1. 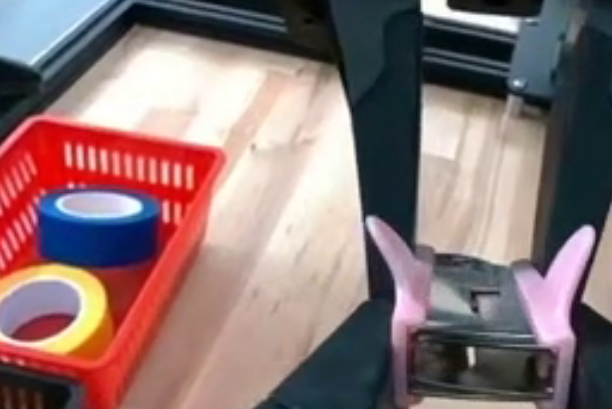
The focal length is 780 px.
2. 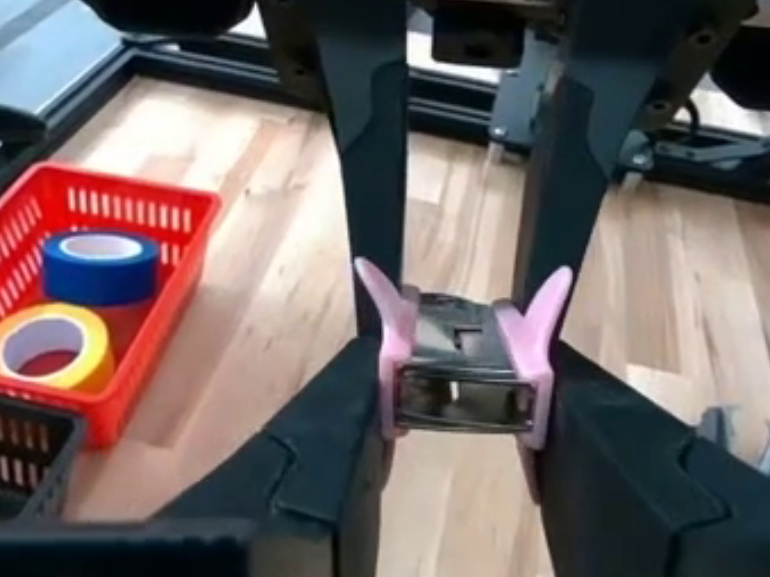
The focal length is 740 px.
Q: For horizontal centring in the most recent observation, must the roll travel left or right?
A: right
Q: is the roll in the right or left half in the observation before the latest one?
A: left
